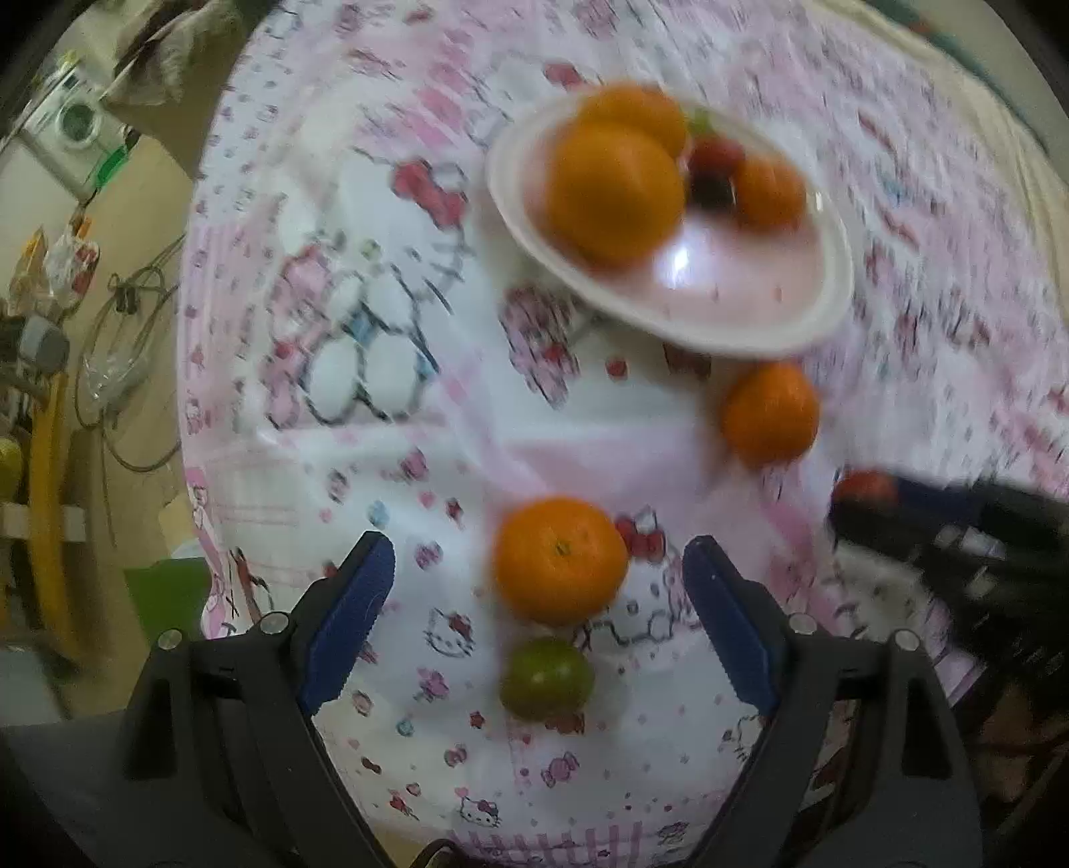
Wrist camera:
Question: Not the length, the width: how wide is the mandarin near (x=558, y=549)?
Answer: Around 43mm

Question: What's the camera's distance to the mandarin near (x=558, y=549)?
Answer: Around 121mm

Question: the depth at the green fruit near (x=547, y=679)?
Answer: Around 115mm

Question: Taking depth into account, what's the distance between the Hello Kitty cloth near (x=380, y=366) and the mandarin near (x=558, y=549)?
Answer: Around 91mm

